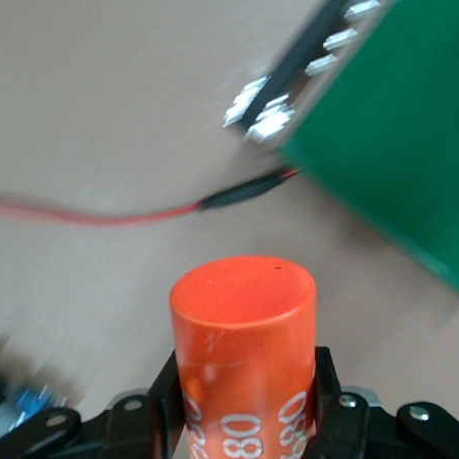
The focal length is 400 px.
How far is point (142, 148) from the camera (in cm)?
25.1
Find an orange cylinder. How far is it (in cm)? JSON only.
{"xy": [243, 310], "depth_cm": 11.7}
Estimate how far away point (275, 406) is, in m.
0.123
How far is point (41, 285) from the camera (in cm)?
28.1
